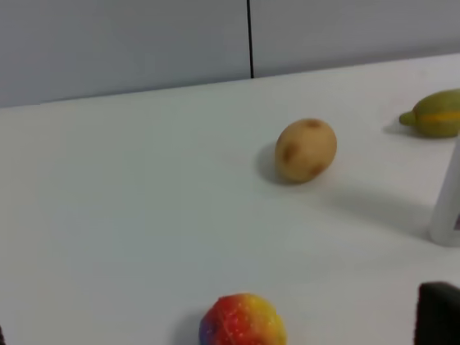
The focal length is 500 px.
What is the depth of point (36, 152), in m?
0.652
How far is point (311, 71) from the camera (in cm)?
71.1
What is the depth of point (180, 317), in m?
0.448
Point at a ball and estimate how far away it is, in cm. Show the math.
Pixel: (243, 336)
Opposite edges: (200, 343), (285, 332)
Span in the image = sqrt((285 - 200)^2 + (343 - 332)^2) = 86 px
Real span: about 6.8 cm
Distance = focal length * real span / span in the image = 500 * 6.8 / 86 = 39.5 cm
